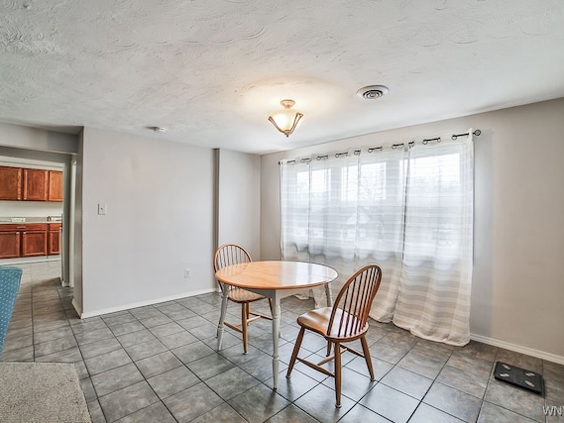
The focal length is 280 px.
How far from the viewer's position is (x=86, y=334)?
285cm

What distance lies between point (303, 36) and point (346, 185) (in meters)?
2.34

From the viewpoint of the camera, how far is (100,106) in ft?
8.61

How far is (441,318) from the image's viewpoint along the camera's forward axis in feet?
9.23

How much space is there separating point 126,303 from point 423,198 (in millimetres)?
3788

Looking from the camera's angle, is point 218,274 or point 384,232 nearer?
point 218,274

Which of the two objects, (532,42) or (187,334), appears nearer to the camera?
(532,42)

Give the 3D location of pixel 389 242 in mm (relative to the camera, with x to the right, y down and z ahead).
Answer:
(1256, 359, 3274)

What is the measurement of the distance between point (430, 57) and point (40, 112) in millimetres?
3468

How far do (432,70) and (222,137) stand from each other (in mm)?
2561

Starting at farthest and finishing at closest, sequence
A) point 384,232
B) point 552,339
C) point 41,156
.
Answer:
point 41,156 > point 384,232 > point 552,339

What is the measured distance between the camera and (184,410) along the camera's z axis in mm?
1775

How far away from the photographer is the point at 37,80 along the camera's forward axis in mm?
2091

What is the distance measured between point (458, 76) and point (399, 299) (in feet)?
7.43

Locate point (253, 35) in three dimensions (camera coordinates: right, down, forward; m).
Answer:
(-0.16, -0.97, 1.54)

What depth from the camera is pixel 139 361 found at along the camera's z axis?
236cm

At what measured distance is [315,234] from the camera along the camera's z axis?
4.02m

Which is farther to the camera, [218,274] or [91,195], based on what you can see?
[91,195]

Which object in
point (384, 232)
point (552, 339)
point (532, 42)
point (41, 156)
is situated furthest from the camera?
point (41, 156)

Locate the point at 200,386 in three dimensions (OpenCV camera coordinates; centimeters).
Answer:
(-58, 126, 202)

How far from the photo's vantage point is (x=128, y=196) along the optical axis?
3.61 metres

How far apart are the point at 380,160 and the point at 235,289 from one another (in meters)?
2.22

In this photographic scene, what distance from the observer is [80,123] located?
10.3 ft
